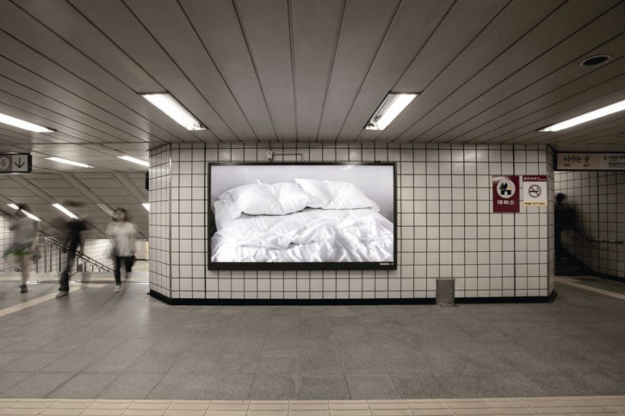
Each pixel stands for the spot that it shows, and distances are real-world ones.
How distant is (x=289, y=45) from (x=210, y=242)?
11.7 feet

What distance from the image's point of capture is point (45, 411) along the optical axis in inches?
84.8

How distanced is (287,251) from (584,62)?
4001 millimetres

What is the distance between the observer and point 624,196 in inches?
267

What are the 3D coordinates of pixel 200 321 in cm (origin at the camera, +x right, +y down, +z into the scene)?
(-157, 159, 410)

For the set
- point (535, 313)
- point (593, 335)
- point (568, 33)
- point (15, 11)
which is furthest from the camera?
point (535, 313)

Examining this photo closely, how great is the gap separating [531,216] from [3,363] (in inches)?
289

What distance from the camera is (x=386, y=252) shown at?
4996mm

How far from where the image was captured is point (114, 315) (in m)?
4.25

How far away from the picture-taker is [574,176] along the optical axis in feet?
25.8

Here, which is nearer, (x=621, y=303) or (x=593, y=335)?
(x=593, y=335)

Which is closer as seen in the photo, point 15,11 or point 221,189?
point 15,11

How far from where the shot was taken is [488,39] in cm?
217

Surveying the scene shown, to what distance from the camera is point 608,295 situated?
222 inches

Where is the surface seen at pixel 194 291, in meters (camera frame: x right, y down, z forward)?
(-1.97, 1.40, 4.90)

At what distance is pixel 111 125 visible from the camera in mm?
3986

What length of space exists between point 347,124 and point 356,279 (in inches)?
98.4

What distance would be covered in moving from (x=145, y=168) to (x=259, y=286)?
5159 millimetres

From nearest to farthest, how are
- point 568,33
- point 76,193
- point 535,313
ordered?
point 568,33
point 535,313
point 76,193

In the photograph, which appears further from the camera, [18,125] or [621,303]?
[621,303]

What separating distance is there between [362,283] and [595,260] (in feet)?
21.0

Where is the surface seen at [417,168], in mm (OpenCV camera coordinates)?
(1786, -662, 5192)

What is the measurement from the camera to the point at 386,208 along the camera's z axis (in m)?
5.06
